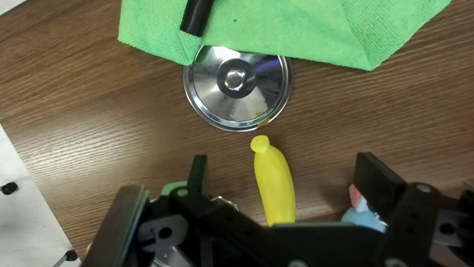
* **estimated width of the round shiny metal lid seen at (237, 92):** 9.5cm
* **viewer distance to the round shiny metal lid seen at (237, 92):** 24.3cm
